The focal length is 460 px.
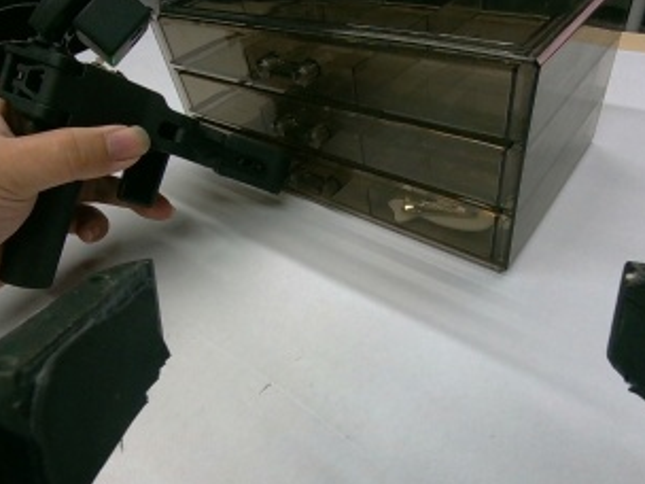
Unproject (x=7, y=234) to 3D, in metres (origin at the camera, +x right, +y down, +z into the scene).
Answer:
(-0.138, -0.003, 0.208)

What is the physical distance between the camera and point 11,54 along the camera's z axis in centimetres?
19.6

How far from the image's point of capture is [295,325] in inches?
8.55

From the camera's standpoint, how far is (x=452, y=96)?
0.585ft

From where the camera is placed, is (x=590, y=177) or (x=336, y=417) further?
(x=590, y=177)

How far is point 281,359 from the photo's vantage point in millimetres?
205

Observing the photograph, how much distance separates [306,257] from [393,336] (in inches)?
2.74

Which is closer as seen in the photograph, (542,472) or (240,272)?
(542,472)

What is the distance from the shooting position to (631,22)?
1.346 m

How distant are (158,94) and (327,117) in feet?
0.261

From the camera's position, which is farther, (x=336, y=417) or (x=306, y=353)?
(x=306, y=353)

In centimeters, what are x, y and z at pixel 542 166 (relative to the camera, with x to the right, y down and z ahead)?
(9.7, -3.3, 19.9)

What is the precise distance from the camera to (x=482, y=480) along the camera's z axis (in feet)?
0.506

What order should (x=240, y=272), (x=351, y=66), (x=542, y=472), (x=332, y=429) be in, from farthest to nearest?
(x=240, y=272)
(x=351, y=66)
(x=332, y=429)
(x=542, y=472)

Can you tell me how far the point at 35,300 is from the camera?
26.1cm

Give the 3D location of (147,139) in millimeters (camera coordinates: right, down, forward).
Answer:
(-78, -46, 209)

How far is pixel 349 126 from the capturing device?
0.740 feet

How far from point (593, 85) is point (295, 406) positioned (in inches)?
8.26

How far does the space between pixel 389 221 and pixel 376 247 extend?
1.6 cm

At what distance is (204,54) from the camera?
0.871ft

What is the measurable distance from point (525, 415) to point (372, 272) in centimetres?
9.6

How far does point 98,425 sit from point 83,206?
21.6 centimetres

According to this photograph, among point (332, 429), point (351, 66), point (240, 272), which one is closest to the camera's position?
point (332, 429)
